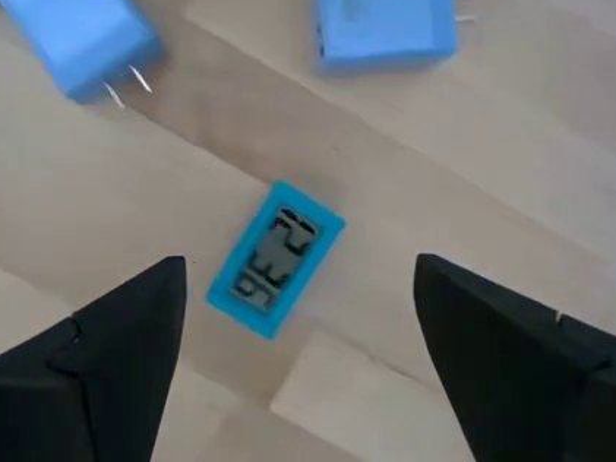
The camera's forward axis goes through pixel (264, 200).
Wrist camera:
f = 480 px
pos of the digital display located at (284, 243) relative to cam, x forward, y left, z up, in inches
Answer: (8.2, -0.4, -0.8)
